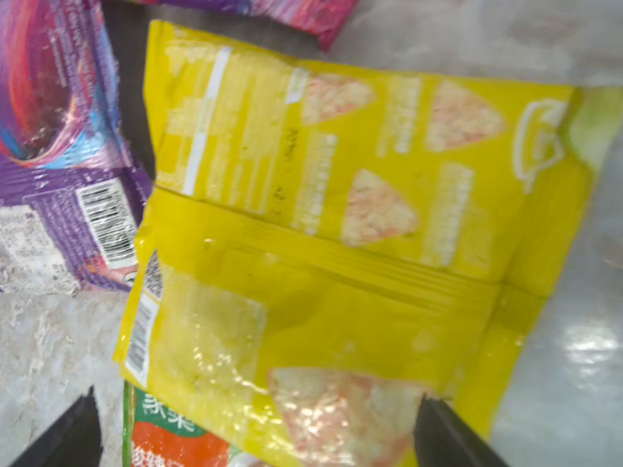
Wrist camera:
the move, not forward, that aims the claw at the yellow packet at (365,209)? right: 3.1 cm, up: 3.4 cm
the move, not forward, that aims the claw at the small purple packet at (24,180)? left: 9.5 cm, up: 1.8 cm
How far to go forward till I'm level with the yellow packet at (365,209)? 3.5 cm
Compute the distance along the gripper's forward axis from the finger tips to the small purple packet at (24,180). 8.8 cm
